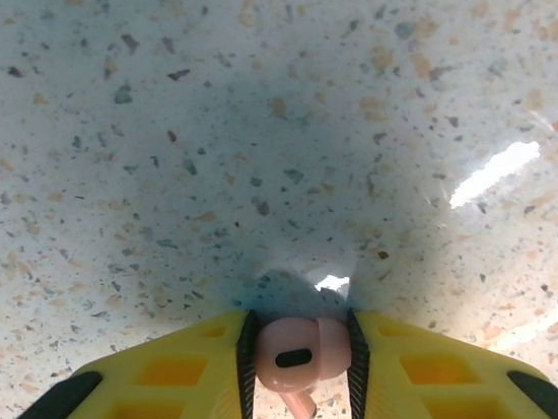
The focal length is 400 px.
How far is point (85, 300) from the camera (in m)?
0.095
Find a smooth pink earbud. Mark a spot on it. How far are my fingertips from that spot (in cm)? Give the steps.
Where the fingertips would meet: at (301, 331), depth ≈ 9.3 cm
Smooth pink earbud: at (301, 352), depth ≈ 8.2 cm
Ahead = object depth − fingertip depth = 8.2 − 9.3 = -1.1 cm
Right of the fingertips ≈ 0.0 cm
Down from the fingertips ≈ 0.0 cm
Straight-line distance = √(ahead² + right² + down²) = √((-1.1)² + 0.0² + 0.0²) = 1.1 cm
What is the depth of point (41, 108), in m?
0.077
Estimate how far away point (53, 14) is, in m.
0.070
